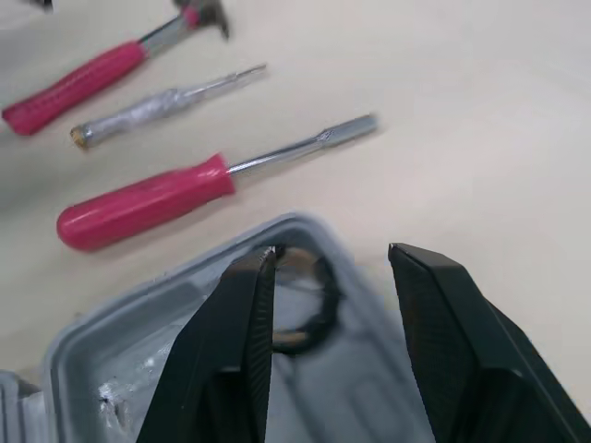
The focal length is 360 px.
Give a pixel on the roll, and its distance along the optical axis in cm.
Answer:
(299,309), 15.7 cm

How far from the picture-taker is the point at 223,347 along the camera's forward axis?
0.062 m

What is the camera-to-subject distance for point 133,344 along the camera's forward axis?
156 millimetres

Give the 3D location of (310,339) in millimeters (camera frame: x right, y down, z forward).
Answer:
(5, 48, 150)

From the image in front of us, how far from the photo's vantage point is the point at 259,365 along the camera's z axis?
0.070 metres

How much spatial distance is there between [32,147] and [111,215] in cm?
12.9

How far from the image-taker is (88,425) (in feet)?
0.447

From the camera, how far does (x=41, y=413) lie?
13.8cm

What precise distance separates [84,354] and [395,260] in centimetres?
13.5

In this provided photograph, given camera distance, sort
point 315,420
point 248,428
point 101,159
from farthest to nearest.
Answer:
1. point 101,159
2. point 315,420
3. point 248,428

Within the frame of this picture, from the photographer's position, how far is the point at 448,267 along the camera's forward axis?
7.6cm

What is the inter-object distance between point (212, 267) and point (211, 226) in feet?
0.126

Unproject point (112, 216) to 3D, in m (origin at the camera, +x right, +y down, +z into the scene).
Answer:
(-0.098, -0.004, 0.190)

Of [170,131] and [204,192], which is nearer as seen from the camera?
[204,192]

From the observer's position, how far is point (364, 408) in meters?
0.134

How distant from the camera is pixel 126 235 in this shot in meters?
0.198

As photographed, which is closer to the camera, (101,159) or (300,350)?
(300,350)
